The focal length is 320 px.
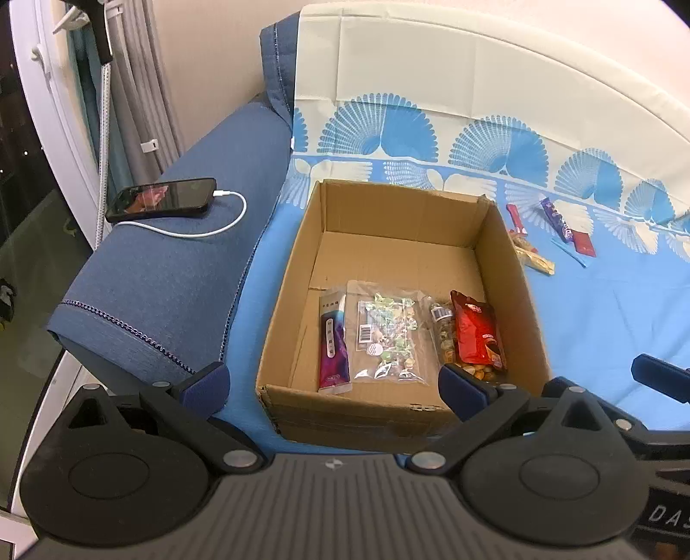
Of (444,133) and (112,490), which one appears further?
(444,133)

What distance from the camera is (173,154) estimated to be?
91.4cm

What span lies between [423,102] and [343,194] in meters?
0.35

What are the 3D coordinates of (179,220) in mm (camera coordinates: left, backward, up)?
(200, -368, 85)

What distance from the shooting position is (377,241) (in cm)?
52.3

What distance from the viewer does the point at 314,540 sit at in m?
0.04

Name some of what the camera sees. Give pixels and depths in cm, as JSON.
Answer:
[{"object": "black phone", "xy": [161, 199], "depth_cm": 37.4}, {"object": "red packet", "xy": [583, 244], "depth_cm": 55.6}, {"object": "purple packet", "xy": [333, 345], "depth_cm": 37.4}, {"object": "yellow bar", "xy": [534, 259], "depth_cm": 51.3}, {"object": "red stick", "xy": [516, 219], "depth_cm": 60.9}, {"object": "open cardboard box", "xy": [387, 207], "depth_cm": 48.7}]

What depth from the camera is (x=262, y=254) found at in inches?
20.67

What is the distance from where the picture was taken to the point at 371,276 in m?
0.47

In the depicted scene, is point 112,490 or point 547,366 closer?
point 112,490

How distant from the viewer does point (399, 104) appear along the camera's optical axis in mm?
618

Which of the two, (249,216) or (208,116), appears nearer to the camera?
(249,216)

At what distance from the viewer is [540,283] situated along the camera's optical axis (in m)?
0.49

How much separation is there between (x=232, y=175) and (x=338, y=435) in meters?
0.40

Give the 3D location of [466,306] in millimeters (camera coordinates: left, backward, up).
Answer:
(-170, -395, -26)

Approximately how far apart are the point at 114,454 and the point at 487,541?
0.07m

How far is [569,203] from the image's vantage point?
63.8 cm

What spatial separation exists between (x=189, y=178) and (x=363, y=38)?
1.592 ft
